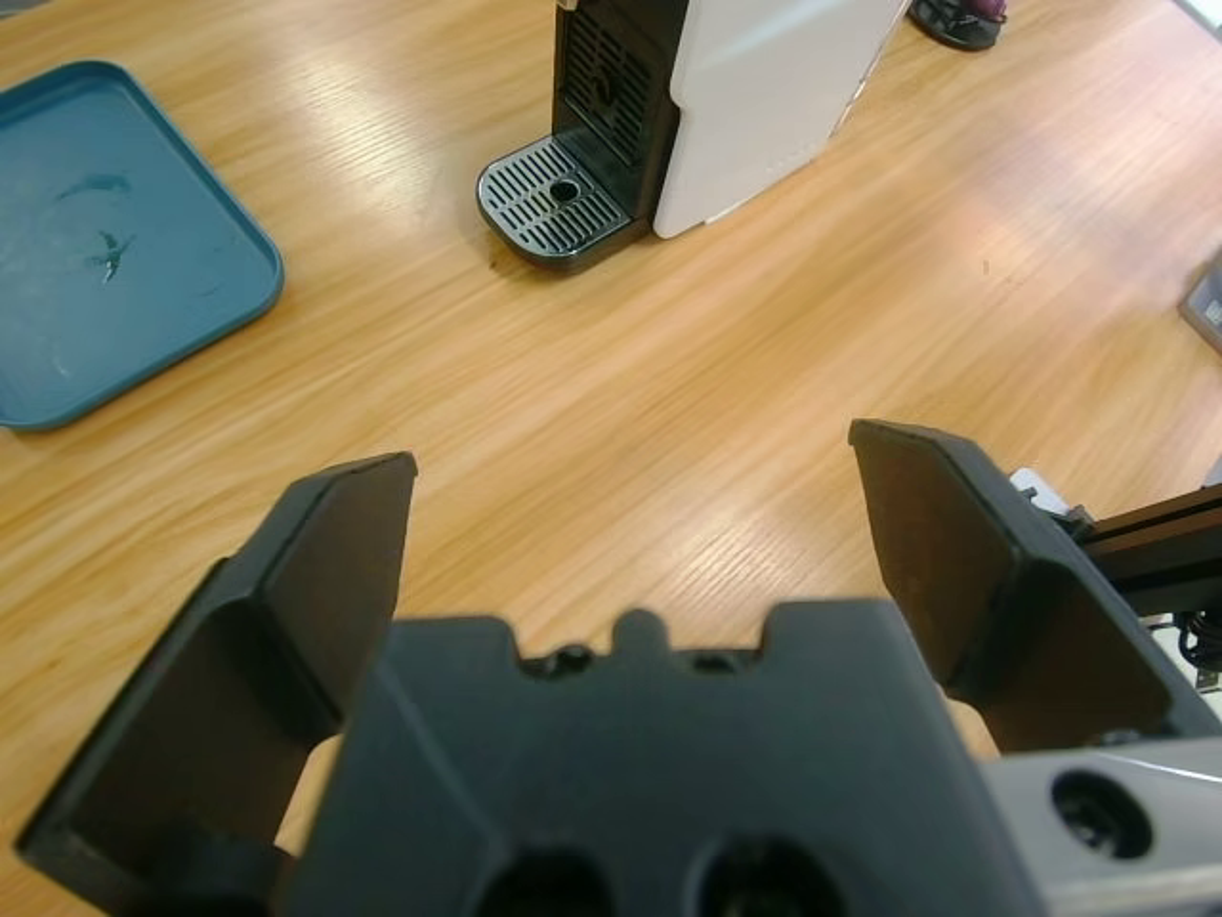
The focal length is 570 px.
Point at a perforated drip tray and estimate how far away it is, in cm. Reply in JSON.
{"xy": [545, 205], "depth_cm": 35.7}
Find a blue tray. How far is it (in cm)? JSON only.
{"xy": [134, 262], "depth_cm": 32.1}
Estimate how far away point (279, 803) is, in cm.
7.9
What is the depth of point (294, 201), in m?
0.355
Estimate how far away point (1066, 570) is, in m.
0.070
